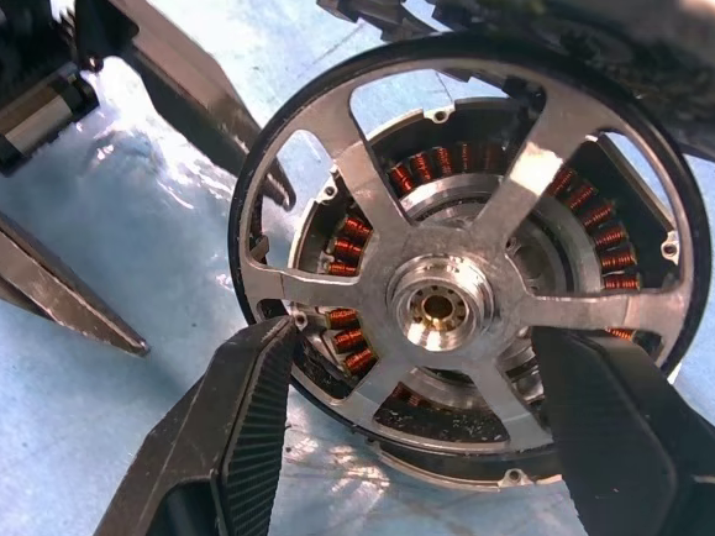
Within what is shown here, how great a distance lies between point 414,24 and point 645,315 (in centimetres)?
7.1

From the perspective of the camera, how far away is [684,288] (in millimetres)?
84

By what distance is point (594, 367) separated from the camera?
0.075m

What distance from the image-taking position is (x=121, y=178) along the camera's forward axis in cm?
18.0

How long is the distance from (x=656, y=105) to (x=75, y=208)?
179 mm

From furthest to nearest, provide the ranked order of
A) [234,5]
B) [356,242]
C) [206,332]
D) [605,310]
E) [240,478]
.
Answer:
[234,5] → [206,332] → [356,242] → [605,310] → [240,478]

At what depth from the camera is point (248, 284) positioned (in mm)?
108

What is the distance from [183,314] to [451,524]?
0.331 ft

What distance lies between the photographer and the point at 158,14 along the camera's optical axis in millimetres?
120

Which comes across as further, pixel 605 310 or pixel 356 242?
pixel 356 242

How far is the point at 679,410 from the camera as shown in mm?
64

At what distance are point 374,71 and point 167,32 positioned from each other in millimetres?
66

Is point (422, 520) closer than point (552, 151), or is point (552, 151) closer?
point (552, 151)

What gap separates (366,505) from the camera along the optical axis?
130 millimetres

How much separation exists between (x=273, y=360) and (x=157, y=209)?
115 millimetres

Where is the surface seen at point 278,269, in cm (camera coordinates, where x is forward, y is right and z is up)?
(10.5, -1.7, -0.1)

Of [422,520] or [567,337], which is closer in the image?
[567,337]

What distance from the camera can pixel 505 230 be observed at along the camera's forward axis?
8.7 cm

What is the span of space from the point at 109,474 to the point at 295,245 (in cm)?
9.0

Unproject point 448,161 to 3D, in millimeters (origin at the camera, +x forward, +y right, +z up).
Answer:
(102, 19, 22)

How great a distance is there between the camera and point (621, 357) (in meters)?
0.073

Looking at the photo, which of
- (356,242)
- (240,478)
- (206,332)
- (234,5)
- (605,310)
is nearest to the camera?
(240,478)

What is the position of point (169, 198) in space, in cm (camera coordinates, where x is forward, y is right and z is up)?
(17.5, -6.7, 2.5)
